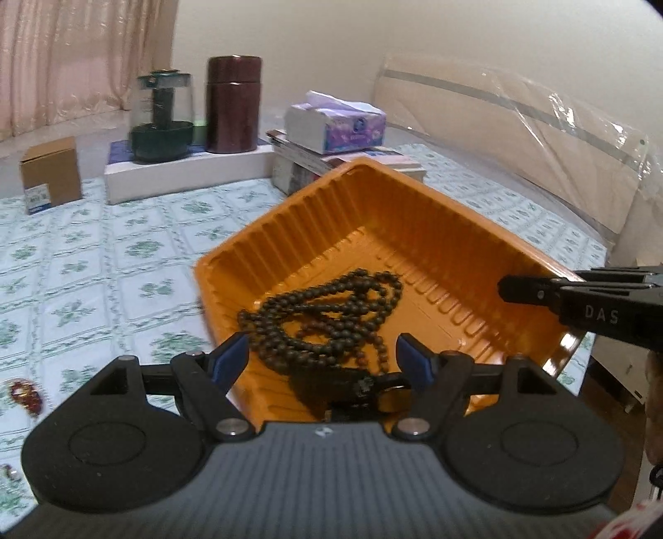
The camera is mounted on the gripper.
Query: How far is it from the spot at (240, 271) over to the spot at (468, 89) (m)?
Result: 1.533 m.
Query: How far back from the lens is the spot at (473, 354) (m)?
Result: 0.205 m.
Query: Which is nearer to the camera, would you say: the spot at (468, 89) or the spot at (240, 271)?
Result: The spot at (240, 271).
